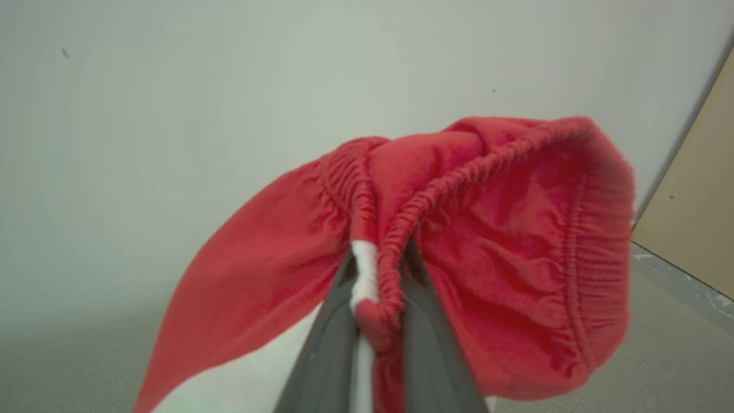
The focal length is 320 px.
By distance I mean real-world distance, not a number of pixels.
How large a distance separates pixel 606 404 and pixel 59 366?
520 mm

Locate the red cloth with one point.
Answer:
[513,243]

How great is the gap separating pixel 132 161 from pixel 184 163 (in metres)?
0.06

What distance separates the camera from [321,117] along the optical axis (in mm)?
455

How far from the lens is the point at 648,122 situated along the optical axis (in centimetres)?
81.9

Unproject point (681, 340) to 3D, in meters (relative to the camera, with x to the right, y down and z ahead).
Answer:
(0.424, 0.179, 0.381)

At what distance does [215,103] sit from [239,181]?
10.5cm

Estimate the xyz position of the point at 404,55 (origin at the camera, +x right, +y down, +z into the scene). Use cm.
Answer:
(5.5, -21.5, 46.6)

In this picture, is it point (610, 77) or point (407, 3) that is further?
point (610, 77)

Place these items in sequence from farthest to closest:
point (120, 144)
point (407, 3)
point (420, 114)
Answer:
point (420, 114) > point (407, 3) > point (120, 144)

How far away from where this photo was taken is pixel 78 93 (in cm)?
33.2

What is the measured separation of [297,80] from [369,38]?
11.3 cm

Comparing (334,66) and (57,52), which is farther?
(334,66)

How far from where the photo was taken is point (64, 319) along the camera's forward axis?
1.373ft

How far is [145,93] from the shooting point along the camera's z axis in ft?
1.18

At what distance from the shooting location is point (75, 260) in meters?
0.40

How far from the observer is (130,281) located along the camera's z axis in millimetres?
438

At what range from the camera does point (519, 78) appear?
57.1 centimetres
